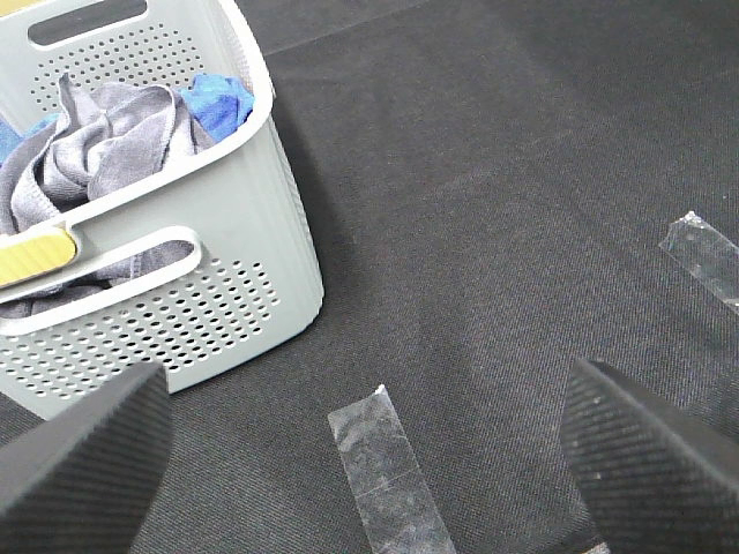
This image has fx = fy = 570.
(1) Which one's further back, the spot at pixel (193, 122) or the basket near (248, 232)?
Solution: the spot at pixel (193, 122)
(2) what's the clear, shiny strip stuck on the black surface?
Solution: piece of clear tape
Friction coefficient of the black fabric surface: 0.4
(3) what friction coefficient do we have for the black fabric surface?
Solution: The black fabric surface has a friction coefficient of 0.4.
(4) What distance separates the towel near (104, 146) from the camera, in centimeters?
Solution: 44.1 centimeters
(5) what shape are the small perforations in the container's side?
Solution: They're small rounded holes, roughly oval.
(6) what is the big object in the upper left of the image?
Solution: plastic laundry basket
